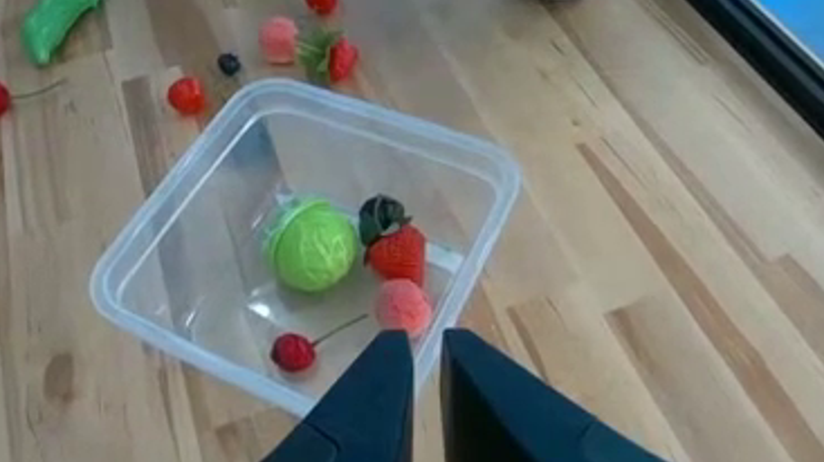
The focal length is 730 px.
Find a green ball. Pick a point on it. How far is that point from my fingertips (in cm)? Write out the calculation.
Where the fingertips would meet: at (425, 359), depth ≈ 10.9 cm
Green ball: at (310, 236), depth ≈ 38.8 cm
Ahead = object depth - fingertip depth = 38.8 - 10.9 = 27.9 cm
Right of the fingertips ≈ -3.4 cm
Down from the fingertips ≈ -1.8 cm
Distance = sqrt(ahead^2 + right^2 + down^2) = sqrt(27.9^2 + (-3.4)^2 + (-1.8)^2) = 28.2 cm
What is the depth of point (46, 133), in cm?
51.1
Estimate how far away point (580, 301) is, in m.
0.399
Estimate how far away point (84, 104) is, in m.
0.526
